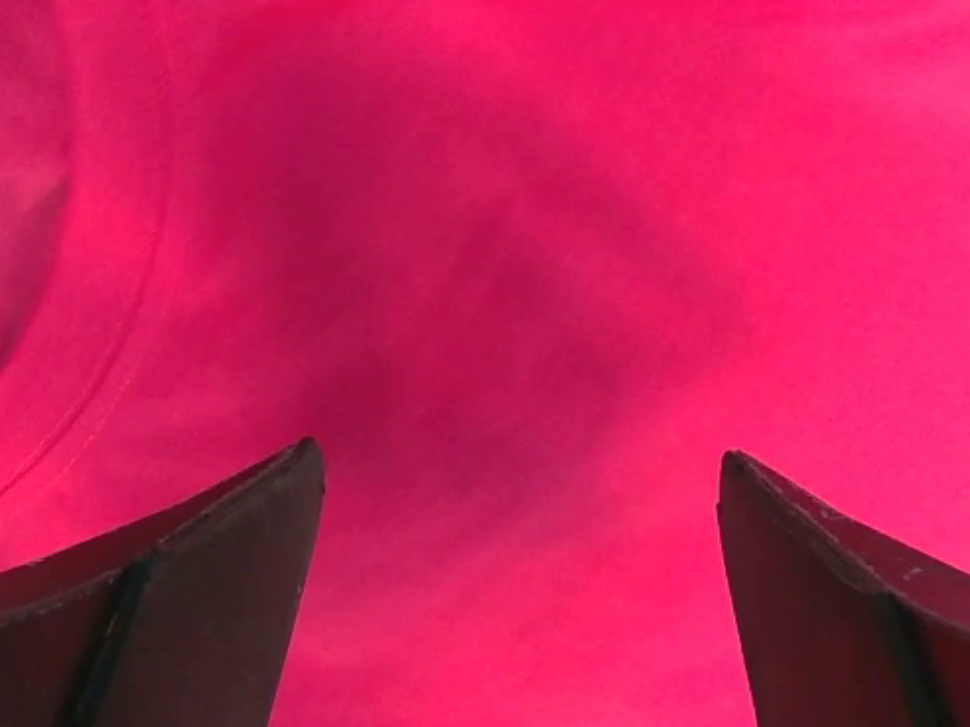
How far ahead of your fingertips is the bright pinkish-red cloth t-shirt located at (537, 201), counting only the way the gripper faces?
About 8.5 cm, forward only.
